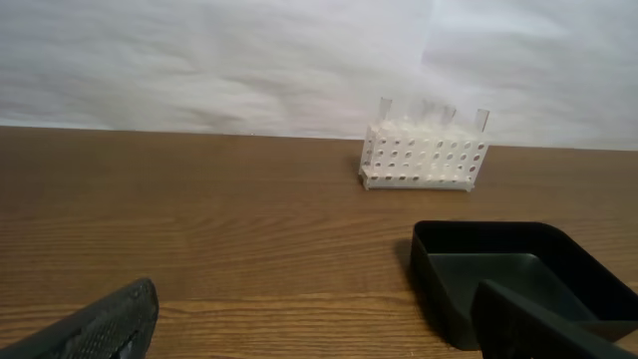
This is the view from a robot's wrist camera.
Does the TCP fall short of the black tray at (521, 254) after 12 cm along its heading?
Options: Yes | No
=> Yes
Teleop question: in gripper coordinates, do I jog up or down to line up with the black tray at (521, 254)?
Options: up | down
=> down
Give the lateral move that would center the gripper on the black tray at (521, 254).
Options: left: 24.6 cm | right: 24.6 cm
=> right: 24.6 cm
